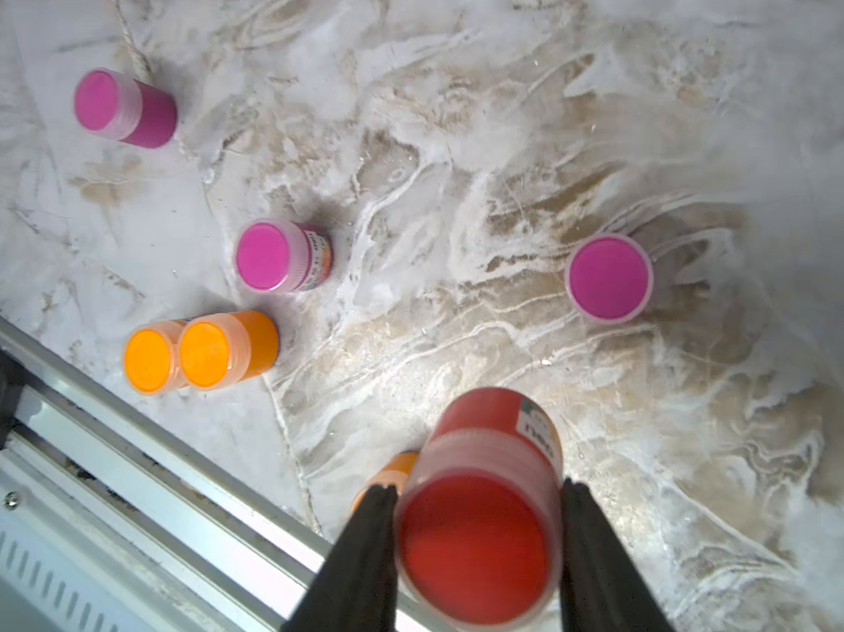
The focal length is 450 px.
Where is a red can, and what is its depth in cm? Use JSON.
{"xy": [477, 514], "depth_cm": 8.2}
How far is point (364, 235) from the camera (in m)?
0.234
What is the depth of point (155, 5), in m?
0.270
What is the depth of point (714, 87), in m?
0.197
